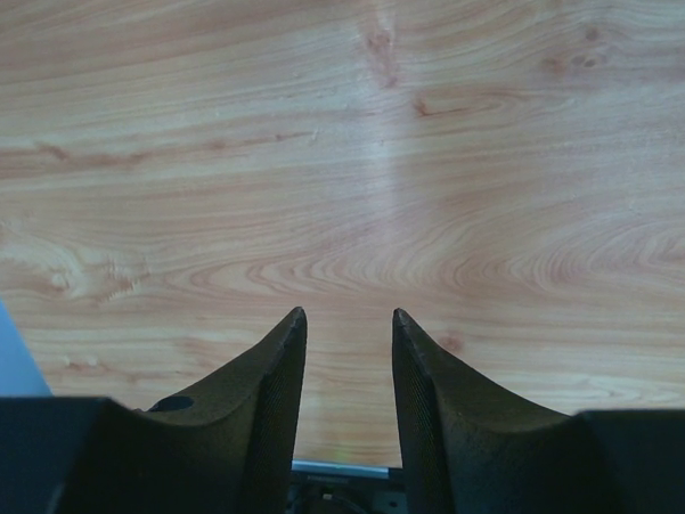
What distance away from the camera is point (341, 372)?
30.4 cm

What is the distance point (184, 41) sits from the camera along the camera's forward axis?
0.231m

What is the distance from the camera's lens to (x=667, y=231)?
0.702 feet

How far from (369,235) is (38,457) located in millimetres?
227

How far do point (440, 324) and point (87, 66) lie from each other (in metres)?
0.251

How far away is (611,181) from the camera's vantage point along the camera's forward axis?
210 mm

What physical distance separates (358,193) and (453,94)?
0.070 m

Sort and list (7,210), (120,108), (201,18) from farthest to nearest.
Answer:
(7,210), (120,108), (201,18)

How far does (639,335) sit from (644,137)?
111mm

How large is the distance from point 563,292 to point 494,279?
3.8cm

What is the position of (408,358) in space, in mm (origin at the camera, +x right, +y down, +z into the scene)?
(15, 23, 101)

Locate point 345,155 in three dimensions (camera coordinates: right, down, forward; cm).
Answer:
(0.2, -5.4, 23.7)

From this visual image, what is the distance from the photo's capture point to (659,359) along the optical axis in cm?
24.4

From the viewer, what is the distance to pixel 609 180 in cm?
21.0

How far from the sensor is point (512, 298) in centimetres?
24.9

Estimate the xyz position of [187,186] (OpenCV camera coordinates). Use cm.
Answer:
(-9.3, -4.2, 26.8)

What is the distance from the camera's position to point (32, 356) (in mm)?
377

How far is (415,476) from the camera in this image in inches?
3.55

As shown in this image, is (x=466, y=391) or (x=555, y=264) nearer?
(x=466, y=391)

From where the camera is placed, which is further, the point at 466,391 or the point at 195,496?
the point at 466,391

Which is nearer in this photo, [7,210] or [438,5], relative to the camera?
[438,5]

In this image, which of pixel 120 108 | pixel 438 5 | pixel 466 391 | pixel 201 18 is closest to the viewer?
pixel 466 391

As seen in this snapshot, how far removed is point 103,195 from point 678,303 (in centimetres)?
34.2
